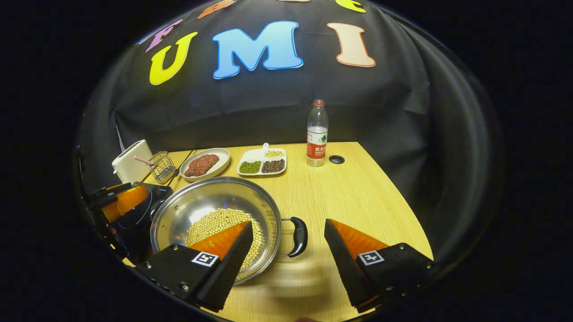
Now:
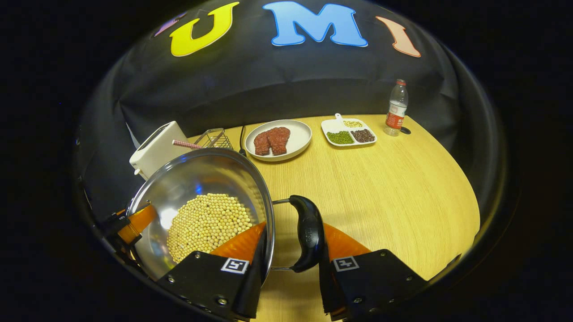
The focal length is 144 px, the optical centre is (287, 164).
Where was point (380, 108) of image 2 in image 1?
hidden
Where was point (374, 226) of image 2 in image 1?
hidden
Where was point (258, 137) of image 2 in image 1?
[193, 161]
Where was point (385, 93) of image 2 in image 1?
hidden
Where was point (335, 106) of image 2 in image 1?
[266, 136]
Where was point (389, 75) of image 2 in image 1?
[326, 96]
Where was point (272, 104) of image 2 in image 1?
[213, 133]
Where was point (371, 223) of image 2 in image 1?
hidden
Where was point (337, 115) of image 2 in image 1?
[265, 145]
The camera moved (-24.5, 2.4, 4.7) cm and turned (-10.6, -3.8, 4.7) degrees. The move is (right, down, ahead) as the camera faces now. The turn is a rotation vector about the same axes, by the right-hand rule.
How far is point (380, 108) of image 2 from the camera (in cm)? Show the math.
Same point in image 1: hidden, so can't triangulate
Estimated depth ≈ 46.8 cm
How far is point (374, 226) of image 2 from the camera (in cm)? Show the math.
Same point in image 1: hidden, so can't triangulate
Estimated depth ≈ 20.6 cm
